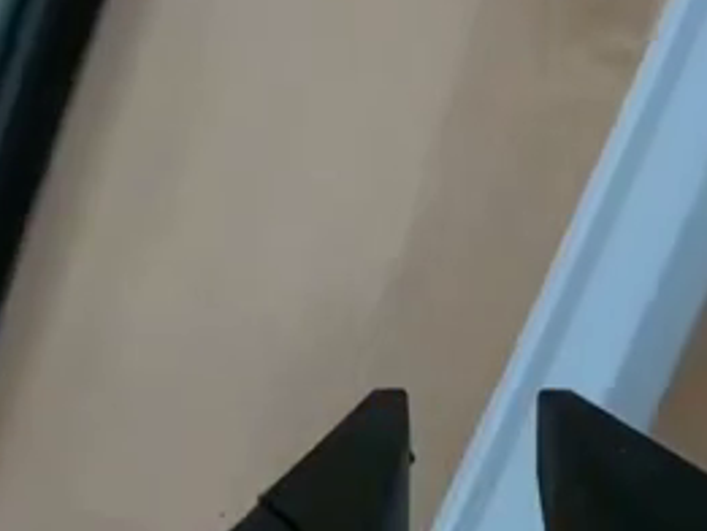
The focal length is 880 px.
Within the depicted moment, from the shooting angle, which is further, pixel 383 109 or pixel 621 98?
pixel 383 109

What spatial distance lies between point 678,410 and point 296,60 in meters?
0.132

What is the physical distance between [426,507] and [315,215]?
0.077m

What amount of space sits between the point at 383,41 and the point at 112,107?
0.090 m

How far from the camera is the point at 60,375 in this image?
0.828 ft

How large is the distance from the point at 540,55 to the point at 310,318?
3.28 inches

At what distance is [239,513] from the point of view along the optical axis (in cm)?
21.5

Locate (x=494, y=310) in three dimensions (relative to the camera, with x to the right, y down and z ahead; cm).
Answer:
(3.2, 1.0, 19.5)

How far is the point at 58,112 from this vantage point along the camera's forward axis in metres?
0.271

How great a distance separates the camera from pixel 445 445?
0.194 metres

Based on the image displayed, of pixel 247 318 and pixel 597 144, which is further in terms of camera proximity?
pixel 247 318

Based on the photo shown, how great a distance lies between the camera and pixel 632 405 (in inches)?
6.28

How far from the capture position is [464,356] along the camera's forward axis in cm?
19.6

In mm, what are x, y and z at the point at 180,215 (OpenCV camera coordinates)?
(-47, -14, 244)

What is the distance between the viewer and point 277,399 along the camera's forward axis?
217 mm

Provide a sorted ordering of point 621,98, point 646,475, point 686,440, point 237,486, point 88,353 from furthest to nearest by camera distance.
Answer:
point 88,353 → point 237,486 → point 621,98 → point 686,440 → point 646,475

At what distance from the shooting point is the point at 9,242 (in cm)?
26.7

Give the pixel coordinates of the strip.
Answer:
(670, 212)
